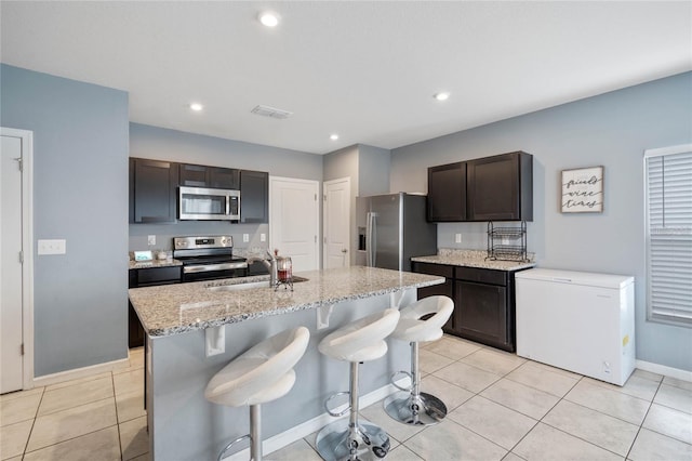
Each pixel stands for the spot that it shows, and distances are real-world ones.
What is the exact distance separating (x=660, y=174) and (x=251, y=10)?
3.57 meters

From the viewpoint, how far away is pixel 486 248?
4.12 m

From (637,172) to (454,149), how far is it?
199 cm

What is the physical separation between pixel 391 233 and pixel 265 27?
2843 millimetres

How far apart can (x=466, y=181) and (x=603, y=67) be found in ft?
5.39

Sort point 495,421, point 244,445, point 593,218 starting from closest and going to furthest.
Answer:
point 244,445
point 495,421
point 593,218

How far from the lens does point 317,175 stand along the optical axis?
5.63 metres

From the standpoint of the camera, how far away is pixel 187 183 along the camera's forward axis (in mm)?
4016

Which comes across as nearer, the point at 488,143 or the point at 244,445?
the point at 244,445

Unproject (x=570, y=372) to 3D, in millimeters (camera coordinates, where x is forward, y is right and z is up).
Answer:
(2934, 2036, -1290)

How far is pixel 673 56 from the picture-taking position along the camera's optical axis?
2.48 m

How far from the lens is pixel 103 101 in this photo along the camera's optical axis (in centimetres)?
292

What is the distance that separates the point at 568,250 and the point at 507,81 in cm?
186

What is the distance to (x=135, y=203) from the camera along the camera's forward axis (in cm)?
369

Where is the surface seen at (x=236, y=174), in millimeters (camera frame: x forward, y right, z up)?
(4402, -1494, 758)

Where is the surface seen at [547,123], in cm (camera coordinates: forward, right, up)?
(355, 222, 117)

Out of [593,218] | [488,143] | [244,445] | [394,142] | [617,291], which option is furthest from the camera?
[394,142]

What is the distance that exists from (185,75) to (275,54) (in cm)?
89

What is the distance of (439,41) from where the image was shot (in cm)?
225

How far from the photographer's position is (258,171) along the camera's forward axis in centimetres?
469

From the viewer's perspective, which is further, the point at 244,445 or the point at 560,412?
the point at 560,412

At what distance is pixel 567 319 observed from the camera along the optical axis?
2.95 metres

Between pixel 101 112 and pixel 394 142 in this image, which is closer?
pixel 101 112
